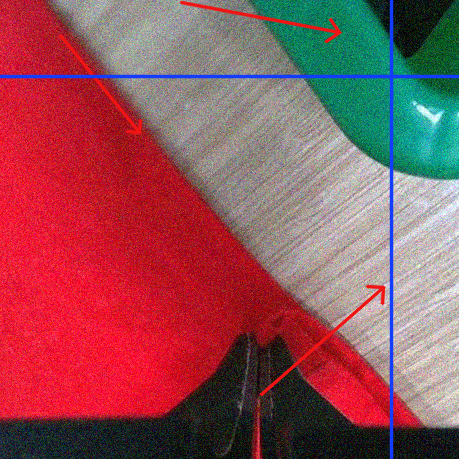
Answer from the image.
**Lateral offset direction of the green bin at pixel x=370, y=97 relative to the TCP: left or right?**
right

